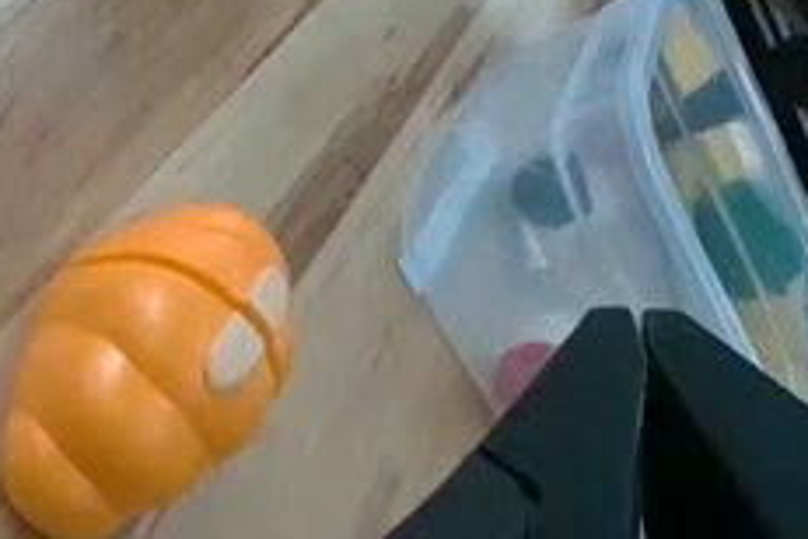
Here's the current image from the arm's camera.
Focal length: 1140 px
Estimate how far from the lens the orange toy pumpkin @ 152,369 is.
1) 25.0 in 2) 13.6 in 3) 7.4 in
3

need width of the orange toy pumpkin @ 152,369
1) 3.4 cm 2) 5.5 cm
2

